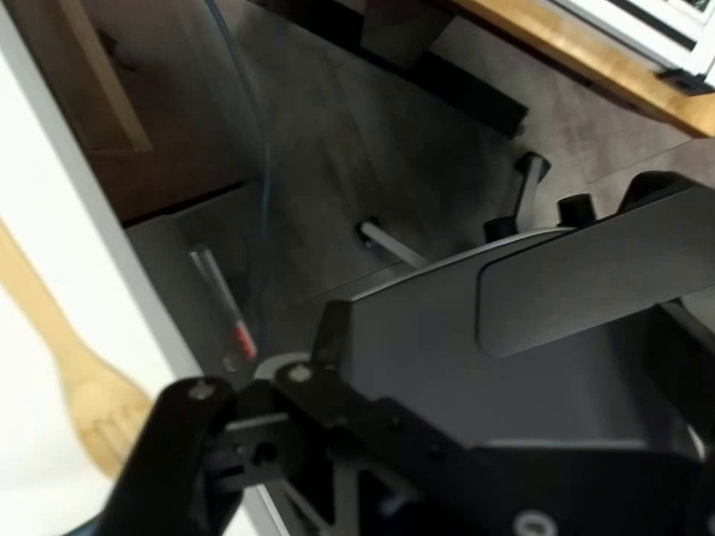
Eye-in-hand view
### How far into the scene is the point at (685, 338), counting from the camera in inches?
about 5.3 inches

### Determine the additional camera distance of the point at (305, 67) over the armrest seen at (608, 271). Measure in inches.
about 25.4 inches

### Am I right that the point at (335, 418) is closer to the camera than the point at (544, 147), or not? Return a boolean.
true

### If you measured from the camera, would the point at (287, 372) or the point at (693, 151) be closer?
the point at (287, 372)

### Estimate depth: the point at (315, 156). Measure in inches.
about 44.6 inches

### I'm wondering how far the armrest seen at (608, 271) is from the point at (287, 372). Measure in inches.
about 16.0 inches

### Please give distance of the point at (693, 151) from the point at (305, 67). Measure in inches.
about 33.1 inches

